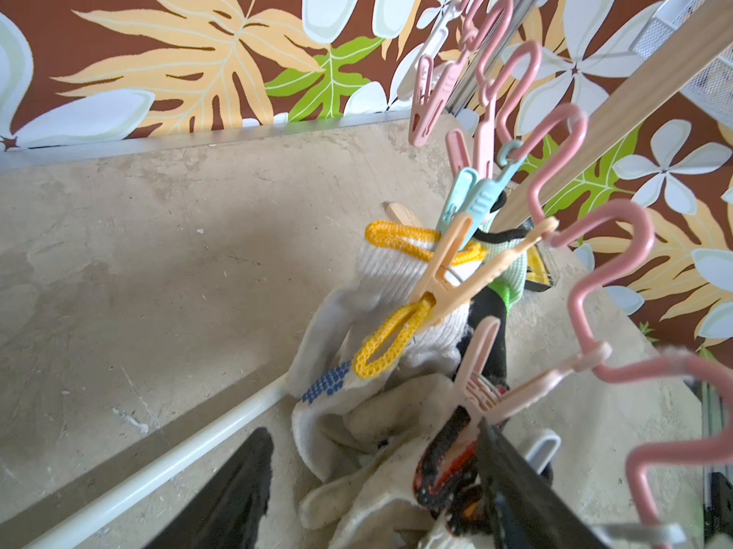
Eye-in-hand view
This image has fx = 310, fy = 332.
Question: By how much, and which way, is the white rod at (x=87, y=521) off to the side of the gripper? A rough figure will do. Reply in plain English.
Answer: The left/right gap between the gripper fingers and the white rod at (x=87, y=521) measures 16cm left.

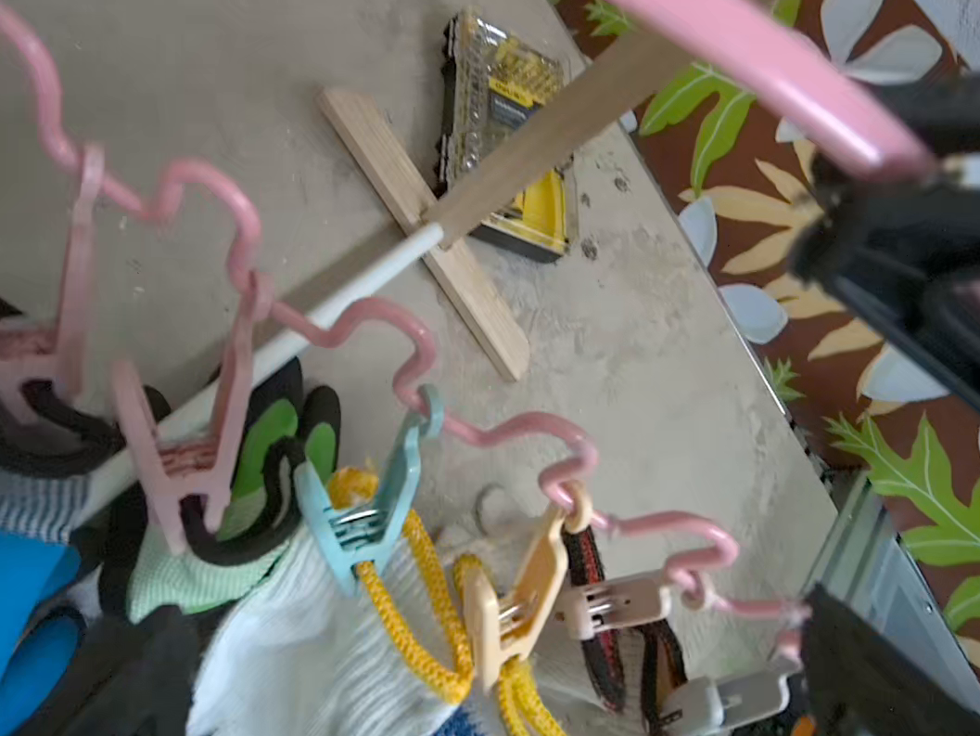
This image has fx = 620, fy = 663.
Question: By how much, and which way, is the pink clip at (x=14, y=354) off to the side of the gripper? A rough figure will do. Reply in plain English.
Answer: The left/right gap between the gripper fingers and the pink clip at (x=14, y=354) measures 12cm left.

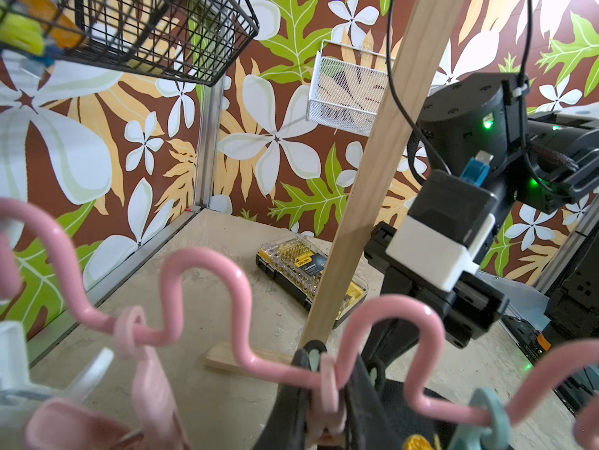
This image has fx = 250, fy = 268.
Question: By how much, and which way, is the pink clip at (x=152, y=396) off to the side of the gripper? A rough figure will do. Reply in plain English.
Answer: The left/right gap between the gripper fingers and the pink clip at (x=152, y=396) measures 6cm left.

